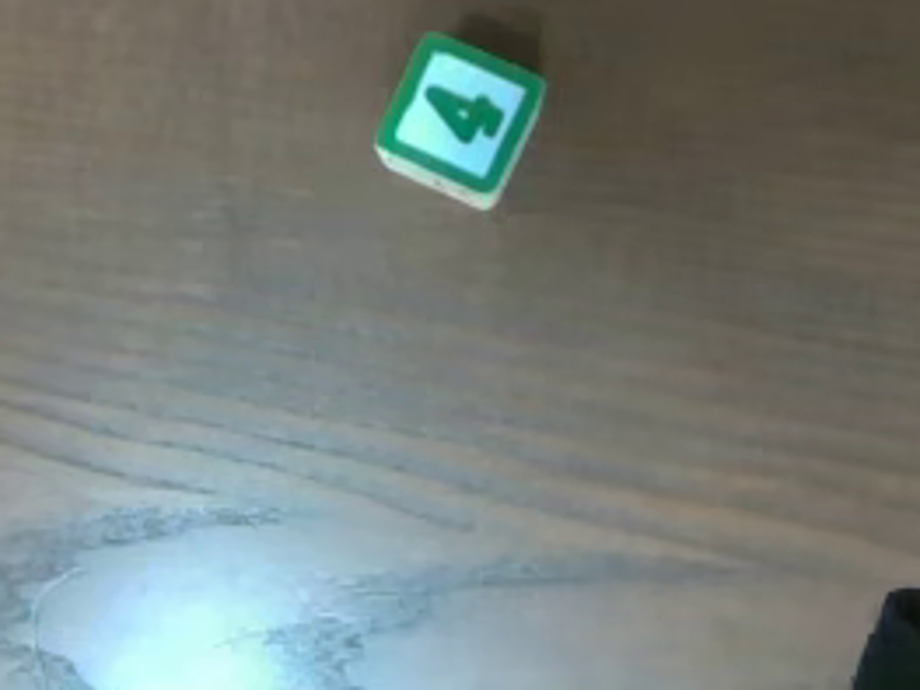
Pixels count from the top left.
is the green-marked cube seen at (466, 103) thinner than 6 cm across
yep
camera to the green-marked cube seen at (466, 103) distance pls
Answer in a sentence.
From the lens, the green-marked cube seen at (466, 103) is about 25.4 cm away.
